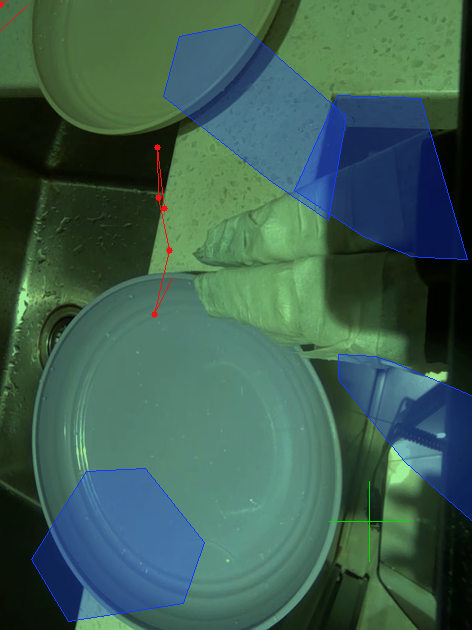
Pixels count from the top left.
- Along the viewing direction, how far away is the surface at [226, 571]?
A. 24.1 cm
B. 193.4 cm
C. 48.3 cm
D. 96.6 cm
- A
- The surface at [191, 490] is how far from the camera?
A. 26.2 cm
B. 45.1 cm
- A
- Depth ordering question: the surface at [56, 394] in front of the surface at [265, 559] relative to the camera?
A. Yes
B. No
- B
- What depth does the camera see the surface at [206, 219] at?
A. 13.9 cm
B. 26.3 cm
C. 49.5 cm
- B
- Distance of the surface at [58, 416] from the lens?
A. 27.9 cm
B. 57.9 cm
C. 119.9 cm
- A
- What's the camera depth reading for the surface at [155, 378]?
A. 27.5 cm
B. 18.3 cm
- A
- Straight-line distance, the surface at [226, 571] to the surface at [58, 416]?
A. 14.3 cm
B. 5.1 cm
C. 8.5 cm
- A
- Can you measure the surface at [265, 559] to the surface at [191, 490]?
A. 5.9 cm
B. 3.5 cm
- A
